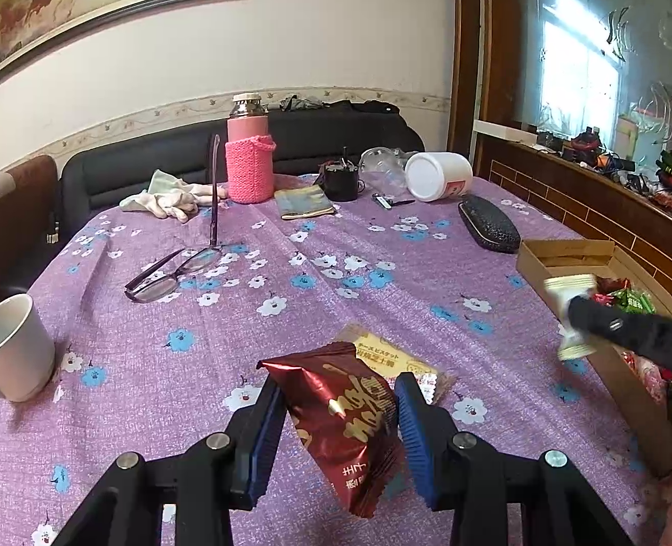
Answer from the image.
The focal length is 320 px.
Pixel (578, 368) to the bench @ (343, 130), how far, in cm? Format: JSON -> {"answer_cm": 144}
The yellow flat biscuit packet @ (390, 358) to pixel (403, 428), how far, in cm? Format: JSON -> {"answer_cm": 12}
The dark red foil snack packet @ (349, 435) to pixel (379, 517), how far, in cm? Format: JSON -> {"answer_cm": 8}
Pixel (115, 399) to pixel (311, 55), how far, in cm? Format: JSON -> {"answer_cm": 170}
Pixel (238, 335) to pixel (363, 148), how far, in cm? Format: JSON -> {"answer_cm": 139}
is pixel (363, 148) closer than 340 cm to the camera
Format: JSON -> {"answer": true}
